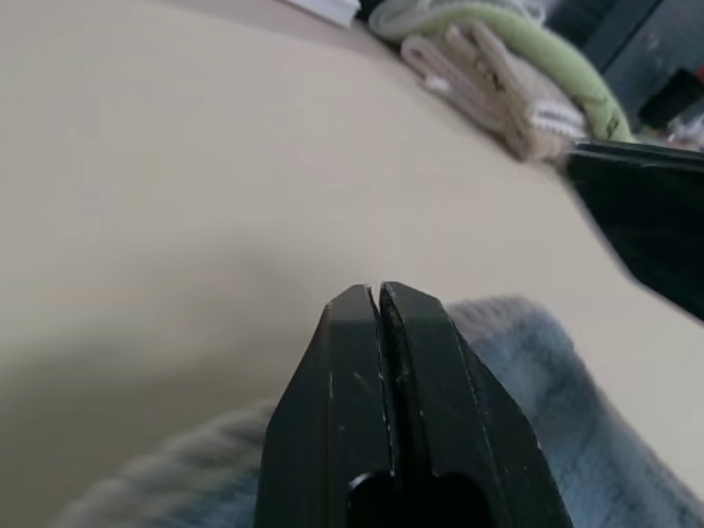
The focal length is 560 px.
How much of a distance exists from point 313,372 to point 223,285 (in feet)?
0.34

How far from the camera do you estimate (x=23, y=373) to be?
0.373ft

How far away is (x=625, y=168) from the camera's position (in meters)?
0.14

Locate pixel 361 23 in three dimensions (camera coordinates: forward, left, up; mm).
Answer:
(607, -10, 267)

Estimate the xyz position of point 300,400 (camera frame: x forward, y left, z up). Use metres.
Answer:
(0.067, 0.006, -0.016)

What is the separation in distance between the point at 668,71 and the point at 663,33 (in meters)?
0.16

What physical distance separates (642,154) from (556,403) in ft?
0.22

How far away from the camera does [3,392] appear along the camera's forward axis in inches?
4.28

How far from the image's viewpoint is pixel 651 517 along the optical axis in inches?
5.02

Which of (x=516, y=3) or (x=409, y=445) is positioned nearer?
(x=409, y=445)

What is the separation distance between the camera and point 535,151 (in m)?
0.50

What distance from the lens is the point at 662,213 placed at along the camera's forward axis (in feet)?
0.47

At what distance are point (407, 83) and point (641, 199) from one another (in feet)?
1.30

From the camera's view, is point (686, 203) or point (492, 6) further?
point (492, 6)

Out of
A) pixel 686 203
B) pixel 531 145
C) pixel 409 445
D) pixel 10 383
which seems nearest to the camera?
pixel 409 445

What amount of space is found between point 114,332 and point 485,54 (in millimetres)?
466

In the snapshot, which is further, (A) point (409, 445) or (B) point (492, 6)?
(B) point (492, 6)

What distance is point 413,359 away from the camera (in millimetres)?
72

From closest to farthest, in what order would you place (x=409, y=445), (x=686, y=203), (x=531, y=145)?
(x=409, y=445)
(x=686, y=203)
(x=531, y=145)

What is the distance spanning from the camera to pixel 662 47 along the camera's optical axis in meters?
1.04

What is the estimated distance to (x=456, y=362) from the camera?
72mm

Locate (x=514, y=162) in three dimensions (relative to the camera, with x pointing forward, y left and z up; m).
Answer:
(0.490, -0.142, 0.089)
